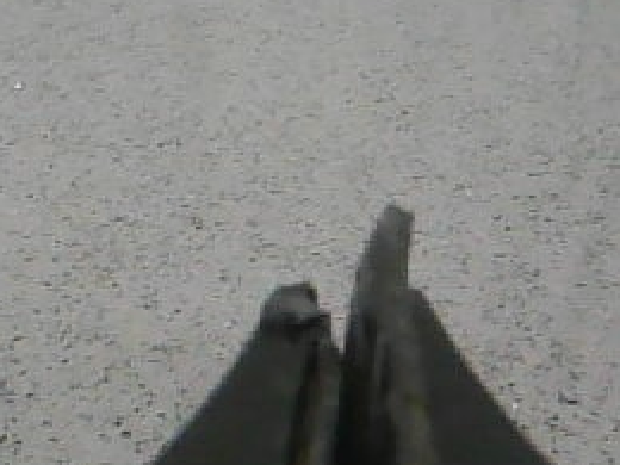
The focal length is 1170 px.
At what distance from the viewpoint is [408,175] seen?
46.4cm

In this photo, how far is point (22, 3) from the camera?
0.609 metres

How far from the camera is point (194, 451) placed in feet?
0.276

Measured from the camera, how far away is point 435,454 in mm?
82

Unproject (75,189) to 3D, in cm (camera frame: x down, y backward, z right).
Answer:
(-1.7, -44.9, -8.9)

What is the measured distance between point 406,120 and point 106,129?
12.8 cm

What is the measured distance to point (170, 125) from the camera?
0.497 metres

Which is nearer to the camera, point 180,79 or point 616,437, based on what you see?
point 616,437

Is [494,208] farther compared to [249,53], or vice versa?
[249,53]

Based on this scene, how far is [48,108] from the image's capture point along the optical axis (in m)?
0.506

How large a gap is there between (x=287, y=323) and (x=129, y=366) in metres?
0.261

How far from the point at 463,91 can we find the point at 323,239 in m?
0.144

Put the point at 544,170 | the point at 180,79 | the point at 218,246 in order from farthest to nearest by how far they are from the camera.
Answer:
the point at 180,79, the point at 544,170, the point at 218,246

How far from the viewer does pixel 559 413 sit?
1.137ft

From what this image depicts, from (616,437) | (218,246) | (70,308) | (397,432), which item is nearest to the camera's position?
(397,432)

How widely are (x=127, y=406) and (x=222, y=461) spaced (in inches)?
10.63

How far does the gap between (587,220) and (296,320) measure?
1.141 ft

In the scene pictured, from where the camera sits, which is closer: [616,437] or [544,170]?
[616,437]

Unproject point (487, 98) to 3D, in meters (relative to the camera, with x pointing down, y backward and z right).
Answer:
(-0.061, -0.528, 0.081)

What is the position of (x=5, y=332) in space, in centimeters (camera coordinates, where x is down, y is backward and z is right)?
(3.0, -37.4, -9.4)

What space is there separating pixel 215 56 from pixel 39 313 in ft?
0.691

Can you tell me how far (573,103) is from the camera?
526mm

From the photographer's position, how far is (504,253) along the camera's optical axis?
41.8 centimetres
